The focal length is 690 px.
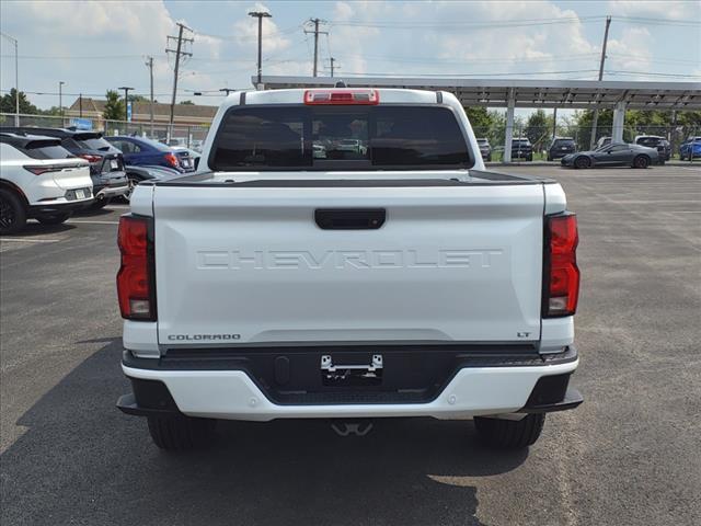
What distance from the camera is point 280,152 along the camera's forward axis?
4.84 metres

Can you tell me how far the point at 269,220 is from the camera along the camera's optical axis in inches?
117

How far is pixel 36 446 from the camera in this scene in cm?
425

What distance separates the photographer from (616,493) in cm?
362

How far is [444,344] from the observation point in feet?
10.1

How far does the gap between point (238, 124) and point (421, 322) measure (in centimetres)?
242

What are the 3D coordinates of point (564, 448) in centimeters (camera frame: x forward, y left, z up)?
(416, -128, -111)

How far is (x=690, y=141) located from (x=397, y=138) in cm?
4578

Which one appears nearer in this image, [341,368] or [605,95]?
[341,368]

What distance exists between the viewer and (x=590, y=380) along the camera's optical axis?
5297 mm

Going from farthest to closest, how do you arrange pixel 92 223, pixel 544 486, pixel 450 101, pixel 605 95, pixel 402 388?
pixel 605 95, pixel 92 223, pixel 450 101, pixel 544 486, pixel 402 388

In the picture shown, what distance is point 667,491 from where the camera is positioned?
11.9 feet

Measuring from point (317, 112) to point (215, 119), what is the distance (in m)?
0.71

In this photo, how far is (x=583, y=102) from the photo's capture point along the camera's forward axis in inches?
1978

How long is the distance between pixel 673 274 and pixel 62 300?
7.78 metres

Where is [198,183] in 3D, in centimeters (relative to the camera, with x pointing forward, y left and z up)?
(302, 66, 35)

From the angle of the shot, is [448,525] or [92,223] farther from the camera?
[92,223]

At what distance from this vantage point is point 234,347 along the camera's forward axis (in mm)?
3080

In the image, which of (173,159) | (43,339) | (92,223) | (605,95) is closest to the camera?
(43,339)

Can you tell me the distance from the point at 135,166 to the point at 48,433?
14.8m

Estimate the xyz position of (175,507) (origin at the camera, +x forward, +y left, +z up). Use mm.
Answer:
(3510, 882, -1236)

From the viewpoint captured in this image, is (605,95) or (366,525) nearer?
(366,525)

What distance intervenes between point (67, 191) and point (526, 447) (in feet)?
36.3
